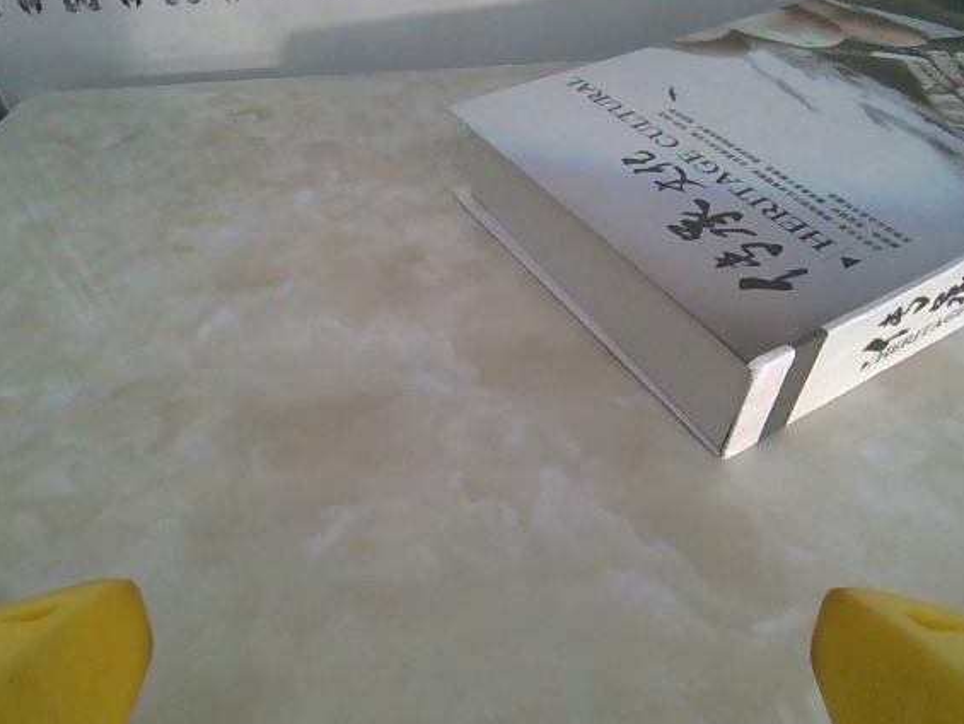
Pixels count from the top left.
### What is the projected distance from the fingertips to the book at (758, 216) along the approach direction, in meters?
Approximately 0.144 meters

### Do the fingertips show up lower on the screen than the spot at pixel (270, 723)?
No

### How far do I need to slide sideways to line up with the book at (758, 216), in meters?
Right: 0.088 meters

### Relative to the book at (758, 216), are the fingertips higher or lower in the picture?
Lower

